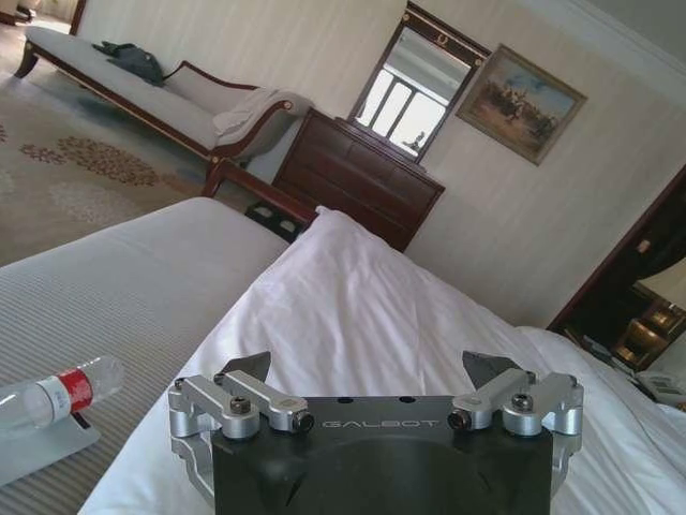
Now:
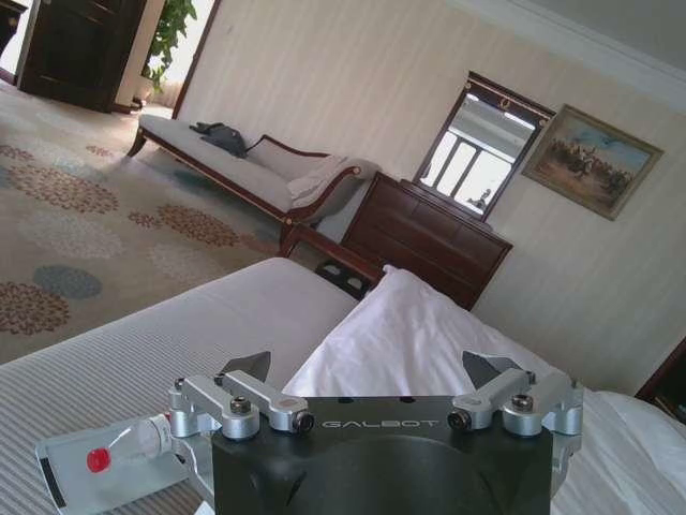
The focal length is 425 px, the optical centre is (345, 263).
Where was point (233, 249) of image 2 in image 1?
[152, 189]
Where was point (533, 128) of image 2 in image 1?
[468, 68]
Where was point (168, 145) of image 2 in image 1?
[67, 66]
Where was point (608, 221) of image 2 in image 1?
[533, 166]
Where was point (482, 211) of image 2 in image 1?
[417, 153]
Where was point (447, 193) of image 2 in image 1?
[382, 134]
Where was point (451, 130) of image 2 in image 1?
[387, 68]
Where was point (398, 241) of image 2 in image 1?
[332, 183]
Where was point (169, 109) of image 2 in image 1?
[67, 24]
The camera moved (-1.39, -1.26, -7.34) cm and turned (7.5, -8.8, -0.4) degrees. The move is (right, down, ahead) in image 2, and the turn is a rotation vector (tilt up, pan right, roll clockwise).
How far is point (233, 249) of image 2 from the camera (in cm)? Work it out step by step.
Same point in image 1: (152, 189)
Lens distortion: small
Corrected for the turn = (152, 189) rotated by (-7.5, 8.8, 0.4) degrees = (229, 247)
Shift in x = 229 − 233 = -4 px, too small to triangulate
Estimated depth ≈ 282.4 cm
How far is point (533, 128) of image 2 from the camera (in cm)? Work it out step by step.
Same point in image 1: (468, 68)
Lens distortion: small
Corrected for the turn = (468, 68) rotated by (-7.5, 8.8, 0.4) degrees = (535, 124)
Shift in y = 124 − 128 = -4 px, too small to triangulate
Estimated depth ≈ 333.3 cm
